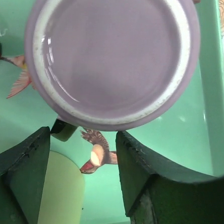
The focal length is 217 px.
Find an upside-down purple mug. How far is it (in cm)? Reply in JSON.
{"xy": [113, 48], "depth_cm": 9.7}
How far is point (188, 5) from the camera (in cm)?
8.7
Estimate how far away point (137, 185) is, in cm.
9.2
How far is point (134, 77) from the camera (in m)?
0.10
